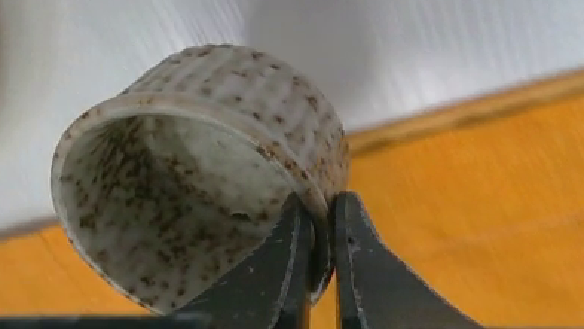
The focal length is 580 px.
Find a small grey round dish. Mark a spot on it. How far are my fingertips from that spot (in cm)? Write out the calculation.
Where the fingertips would meet: pixel (325, 201), depth ≈ 14.9 cm
Small grey round dish: pixel (173, 176), depth ≈ 17.1 cm
Ahead = object depth - fingertip depth = 17.1 - 14.9 = 2.2 cm
Right of the fingertips ≈ -4.5 cm
Down from the fingertips ≈ -0.4 cm
Distance = √(ahead² + right² + down²) = √(2.2² + (-4.5)² + (-0.4)²) = 5.0 cm
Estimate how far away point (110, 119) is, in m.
0.127
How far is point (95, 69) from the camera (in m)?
0.212
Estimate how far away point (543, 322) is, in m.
0.223
